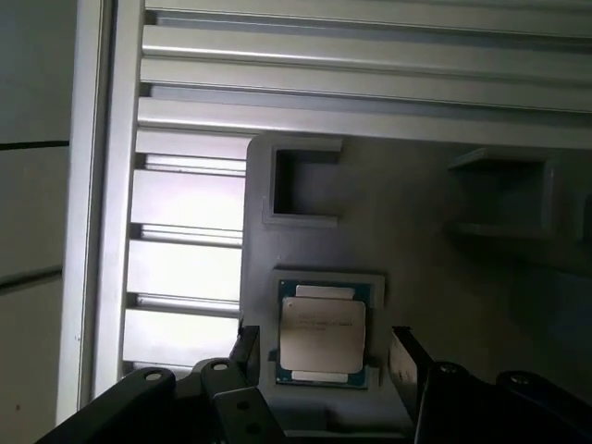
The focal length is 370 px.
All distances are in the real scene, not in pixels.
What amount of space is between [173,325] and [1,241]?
115.0 centimetres

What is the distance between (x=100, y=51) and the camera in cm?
20.0

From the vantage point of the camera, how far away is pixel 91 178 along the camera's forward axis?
0.203 metres

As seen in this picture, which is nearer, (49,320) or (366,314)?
(366,314)

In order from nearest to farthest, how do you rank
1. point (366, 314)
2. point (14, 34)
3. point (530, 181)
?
point (530, 181) → point (366, 314) → point (14, 34)

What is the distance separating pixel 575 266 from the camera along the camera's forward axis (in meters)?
0.192

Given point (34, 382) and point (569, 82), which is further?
point (34, 382)

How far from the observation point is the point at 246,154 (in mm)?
201

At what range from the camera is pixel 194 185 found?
203 millimetres

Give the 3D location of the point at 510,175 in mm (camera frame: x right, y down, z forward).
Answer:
(106, -26, 181)

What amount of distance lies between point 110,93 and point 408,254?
187 millimetres

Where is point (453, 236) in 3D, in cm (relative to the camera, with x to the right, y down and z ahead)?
(8.3, 0.5, 19.3)

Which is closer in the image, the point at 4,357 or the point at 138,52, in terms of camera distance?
the point at 138,52

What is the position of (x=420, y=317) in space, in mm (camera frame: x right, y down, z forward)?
(66, 49, 195)

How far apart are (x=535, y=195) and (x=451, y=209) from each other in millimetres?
40

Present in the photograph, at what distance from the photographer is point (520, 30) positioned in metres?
0.195

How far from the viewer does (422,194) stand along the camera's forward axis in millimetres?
193

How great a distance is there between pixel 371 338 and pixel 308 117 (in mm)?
123

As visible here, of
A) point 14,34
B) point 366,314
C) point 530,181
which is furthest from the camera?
point 14,34

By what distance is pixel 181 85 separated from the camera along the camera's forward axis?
0.201 meters

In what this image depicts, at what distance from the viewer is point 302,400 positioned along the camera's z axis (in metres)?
0.196

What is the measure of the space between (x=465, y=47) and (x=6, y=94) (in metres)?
1.282

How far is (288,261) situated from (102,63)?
15.1 centimetres
